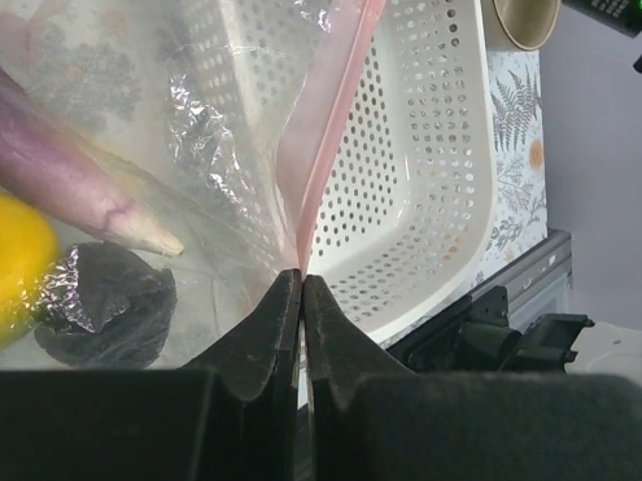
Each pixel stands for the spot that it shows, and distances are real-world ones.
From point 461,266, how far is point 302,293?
337 mm

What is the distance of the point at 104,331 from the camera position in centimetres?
24.0

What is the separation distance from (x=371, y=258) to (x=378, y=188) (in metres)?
0.065

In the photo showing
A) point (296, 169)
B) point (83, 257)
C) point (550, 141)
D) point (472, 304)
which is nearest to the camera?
point (296, 169)

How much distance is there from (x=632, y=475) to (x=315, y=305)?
0.282 ft

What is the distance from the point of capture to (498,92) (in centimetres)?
59.2

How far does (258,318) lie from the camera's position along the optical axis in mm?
105

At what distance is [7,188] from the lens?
0.217m

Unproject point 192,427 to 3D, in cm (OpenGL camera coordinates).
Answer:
(-0.8, -1.2, -3.2)

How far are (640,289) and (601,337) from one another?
0.317 meters

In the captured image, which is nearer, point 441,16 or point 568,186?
point 441,16

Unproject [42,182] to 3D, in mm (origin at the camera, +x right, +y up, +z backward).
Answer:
(-123, 26, -219)

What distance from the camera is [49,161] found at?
0.220m

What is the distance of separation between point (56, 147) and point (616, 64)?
67.1 cm

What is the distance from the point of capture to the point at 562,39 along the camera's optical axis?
67.3cm

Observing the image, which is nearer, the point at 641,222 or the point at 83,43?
the point at 83,43

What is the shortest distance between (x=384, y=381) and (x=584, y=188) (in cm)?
78.9

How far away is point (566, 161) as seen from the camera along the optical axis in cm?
73.0

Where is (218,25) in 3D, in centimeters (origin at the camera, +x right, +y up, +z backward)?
(-5.4, 11.2, -26.0)

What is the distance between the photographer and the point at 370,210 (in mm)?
468

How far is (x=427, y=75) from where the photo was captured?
445 mm

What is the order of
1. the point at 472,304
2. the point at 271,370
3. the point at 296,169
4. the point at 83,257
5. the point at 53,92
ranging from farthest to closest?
the point at 472,304
the point at 53,92
the point at 83,257
the point at 296,169
the point at 271,370
